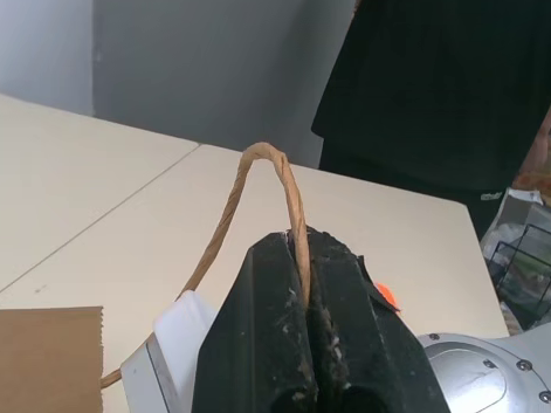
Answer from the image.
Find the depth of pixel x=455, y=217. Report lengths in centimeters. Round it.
62 cm
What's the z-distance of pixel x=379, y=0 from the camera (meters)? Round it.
0.75 m
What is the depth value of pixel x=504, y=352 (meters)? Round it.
0.18 m
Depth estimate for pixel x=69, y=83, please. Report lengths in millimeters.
893 mm
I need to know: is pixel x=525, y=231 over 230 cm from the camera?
no
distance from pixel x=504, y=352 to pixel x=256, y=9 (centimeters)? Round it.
83 cm
